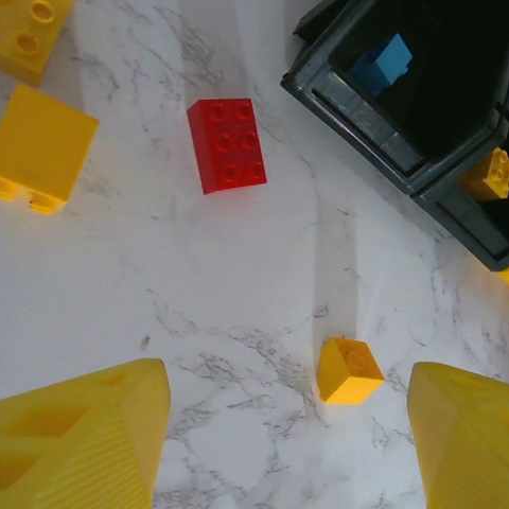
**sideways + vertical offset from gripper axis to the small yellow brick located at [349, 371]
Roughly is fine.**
right 0.04 m, down 0.12 m

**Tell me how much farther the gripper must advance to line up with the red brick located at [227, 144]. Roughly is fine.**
0.15 m

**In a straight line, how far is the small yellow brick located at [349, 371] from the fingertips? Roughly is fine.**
0.17 m

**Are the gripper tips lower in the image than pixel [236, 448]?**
no

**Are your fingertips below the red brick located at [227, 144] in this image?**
yes

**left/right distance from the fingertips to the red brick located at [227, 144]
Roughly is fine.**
left 0.03 m

